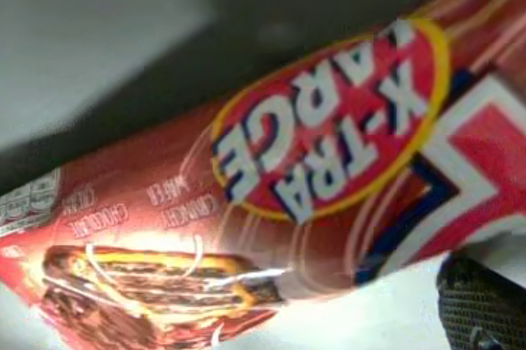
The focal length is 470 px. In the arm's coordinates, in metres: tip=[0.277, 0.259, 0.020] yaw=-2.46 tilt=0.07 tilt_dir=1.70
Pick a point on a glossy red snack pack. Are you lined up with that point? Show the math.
Glossy red snack pack: pixel (329, 159)
Going straight down, the gripper lands at: (211, 283)
Gap right in the image ≈ 0.018 m
Gap up in the image ≈ 0.038 m
Image right, in the arm's axes = (cos(yaw), sin(yaw)) = (cos(-2.46), sin(-2.46)) = (-0.777, -0.630)
Image up, in the arm's axes = (-sin(yaw), cos(yaw)) = (0.630, -0.777)
Move = gap right · image right + gap up · image up = 0.018 · (-0.777, -0.630) + 0.038 · (0.630, -0.777) = (0.010, -0.041) m
Target = tip + move = (0.277, 0.259) + (0.010, -0.041) = (0.287, 0.218) m
Distance to move = √(0.010² + (-0.041)²) = 0.042 m
Lined up (within 0.02 m)? 0.042 ≥ 0.02, so no
